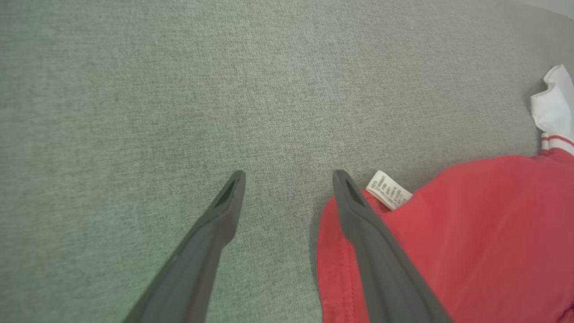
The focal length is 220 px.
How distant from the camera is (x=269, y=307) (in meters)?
0.115

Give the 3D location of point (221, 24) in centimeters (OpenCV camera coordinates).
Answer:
(-4.1, -9.2, 13.2)

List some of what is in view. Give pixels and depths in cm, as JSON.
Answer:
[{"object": "little label", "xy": [388, 190], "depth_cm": 13.8}]

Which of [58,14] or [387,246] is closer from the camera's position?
[387,246]

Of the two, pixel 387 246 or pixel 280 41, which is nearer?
pixel 387 246

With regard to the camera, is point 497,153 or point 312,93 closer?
point 312,93

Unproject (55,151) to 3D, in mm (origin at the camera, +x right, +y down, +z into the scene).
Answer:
(-110, -10, 99)

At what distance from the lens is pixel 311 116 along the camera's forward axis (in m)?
0.137

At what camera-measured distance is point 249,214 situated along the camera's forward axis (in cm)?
11.8

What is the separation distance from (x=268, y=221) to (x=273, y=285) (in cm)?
3.4

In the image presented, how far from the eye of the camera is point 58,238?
0.094 meters

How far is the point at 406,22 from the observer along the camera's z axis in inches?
7.24

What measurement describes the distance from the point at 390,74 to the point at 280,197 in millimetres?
128

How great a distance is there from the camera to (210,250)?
0.233 feet

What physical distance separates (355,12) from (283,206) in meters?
0.164

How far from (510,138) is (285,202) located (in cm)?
23.0

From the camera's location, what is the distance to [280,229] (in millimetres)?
122

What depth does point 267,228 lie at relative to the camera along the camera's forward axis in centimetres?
11.9
